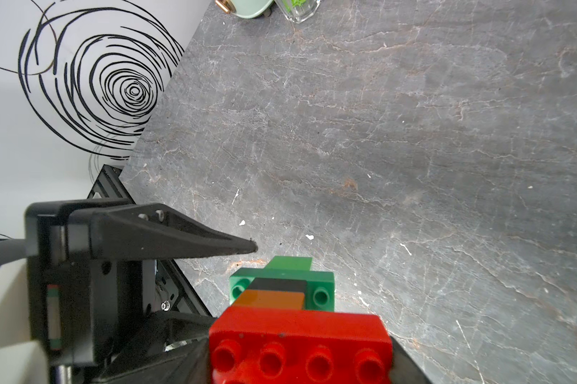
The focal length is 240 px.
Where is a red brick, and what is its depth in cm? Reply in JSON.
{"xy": [299, 366], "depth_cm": 7.2}
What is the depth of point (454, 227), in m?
0.249
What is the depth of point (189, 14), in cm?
54.5
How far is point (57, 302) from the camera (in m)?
0.109
